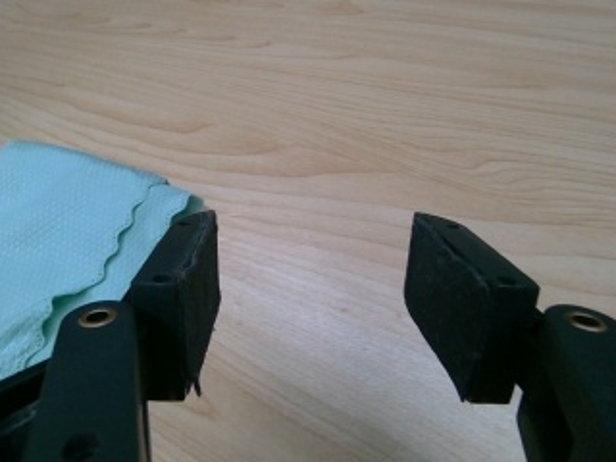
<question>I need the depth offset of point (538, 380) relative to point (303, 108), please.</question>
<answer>around -177 millimeters</answer>
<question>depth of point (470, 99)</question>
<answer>around 239 millimeters</answer>
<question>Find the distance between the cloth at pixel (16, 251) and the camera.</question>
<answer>around 192 millimeters</answer>
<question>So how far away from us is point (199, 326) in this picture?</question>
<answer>around 80 millimeters</answer>
